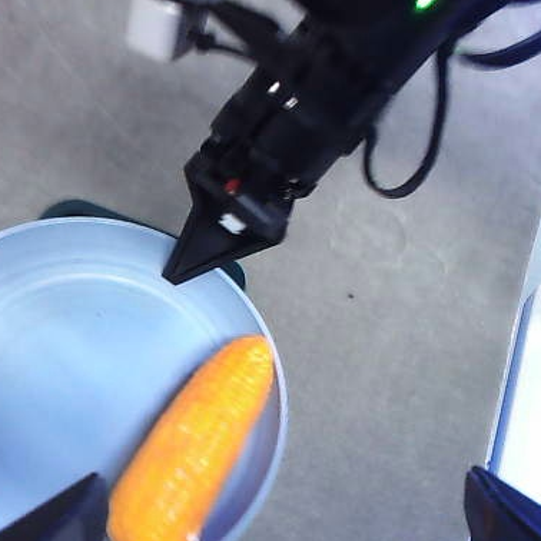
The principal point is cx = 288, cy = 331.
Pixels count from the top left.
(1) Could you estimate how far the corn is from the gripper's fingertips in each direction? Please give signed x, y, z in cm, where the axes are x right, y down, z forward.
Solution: (-6.4, 5.5, 21.0)
